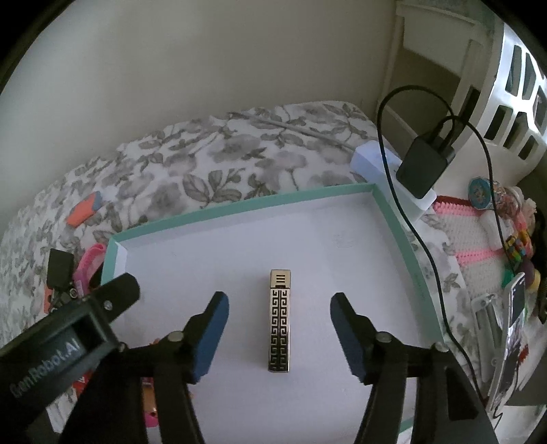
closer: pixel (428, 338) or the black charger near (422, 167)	Pixel (428, 338).
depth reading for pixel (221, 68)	28 cm.
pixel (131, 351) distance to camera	6 cm.
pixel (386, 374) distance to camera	5 cm.
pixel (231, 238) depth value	20 cm.
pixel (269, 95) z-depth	35 cm.
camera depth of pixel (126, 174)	27 cm.
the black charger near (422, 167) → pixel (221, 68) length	37 cm.
